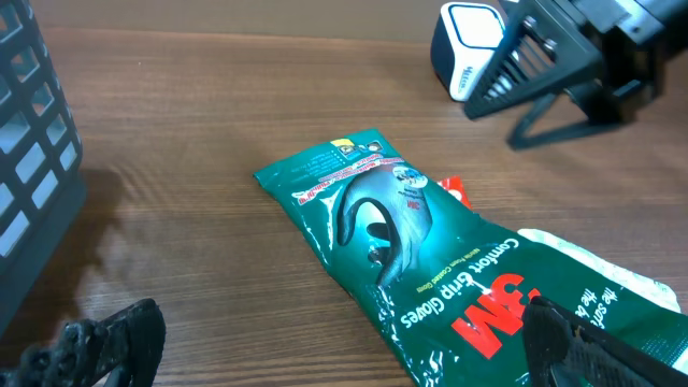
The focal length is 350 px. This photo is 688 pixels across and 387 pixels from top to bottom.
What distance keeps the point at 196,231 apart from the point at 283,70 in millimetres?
288

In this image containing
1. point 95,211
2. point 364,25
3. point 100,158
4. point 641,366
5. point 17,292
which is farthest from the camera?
point 364,25

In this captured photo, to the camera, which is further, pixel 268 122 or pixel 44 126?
pixel 268 122

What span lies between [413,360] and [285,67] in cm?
41.6

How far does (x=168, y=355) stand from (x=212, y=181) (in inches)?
6.04

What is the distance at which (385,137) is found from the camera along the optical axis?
1.284 ft

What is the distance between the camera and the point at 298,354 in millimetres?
217

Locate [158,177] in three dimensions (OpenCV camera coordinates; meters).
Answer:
(-0.169, -0.015, 0.312)

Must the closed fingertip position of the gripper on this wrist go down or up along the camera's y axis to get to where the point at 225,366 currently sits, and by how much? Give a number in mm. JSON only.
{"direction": "down", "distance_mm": 69}

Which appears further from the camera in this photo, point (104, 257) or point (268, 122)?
point (268, 122)

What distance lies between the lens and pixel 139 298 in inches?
9.08

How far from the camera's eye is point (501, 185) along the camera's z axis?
13.90 inches

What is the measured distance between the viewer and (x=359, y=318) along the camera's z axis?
0.237 m

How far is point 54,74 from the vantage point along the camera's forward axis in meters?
0.229

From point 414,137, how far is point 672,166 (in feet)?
1.018

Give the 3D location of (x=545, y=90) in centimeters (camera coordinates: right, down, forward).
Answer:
(11.6, -6.0, 20.2)

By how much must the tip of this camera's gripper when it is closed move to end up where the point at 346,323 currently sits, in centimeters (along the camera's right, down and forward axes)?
(0.1, 5.3, 13.9)

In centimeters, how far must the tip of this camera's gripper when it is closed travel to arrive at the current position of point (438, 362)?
12.9

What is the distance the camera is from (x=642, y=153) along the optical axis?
423 mm

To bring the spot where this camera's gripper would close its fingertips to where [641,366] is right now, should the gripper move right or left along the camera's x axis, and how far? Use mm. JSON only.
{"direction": "right", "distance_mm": 55}

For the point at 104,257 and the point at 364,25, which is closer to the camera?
the point at 104,257

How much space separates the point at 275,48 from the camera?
0.526 m

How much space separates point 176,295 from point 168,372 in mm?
50

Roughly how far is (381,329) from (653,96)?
0.800ft

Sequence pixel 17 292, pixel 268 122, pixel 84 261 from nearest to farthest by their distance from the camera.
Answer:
pixel 17 292, pixel 84 261, pixel 268 122

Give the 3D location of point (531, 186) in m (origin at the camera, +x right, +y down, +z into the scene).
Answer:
(0.190, -0.008, 0.356)

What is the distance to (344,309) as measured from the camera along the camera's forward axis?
0.791 feet
